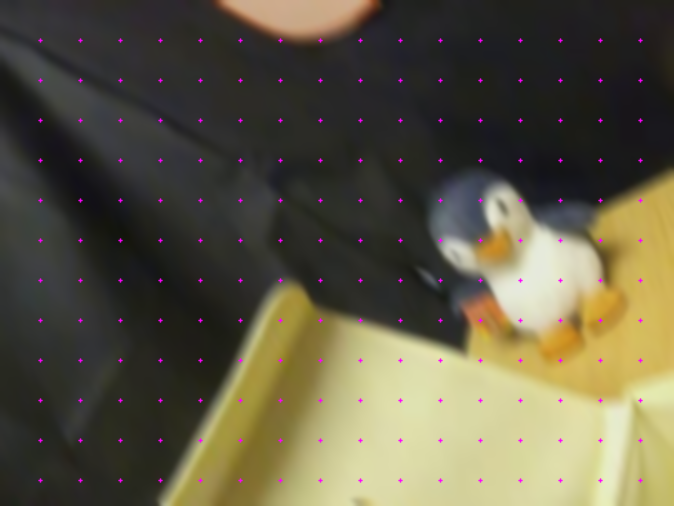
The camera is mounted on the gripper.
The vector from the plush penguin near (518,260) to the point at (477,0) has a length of 359 millimetres.
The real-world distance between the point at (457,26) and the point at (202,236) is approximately 553 millimetres.
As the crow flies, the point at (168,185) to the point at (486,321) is 573 millimetres.
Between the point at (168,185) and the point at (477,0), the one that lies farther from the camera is the point at (168,185).
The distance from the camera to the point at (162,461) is 692 millimetres.
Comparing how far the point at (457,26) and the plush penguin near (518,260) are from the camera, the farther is the point at (457,26).
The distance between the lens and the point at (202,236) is 907 millimetres.
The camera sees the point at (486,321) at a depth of 624 millimetres.
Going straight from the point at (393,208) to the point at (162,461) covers 590 millimetres.
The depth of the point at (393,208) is 947 millimetres.
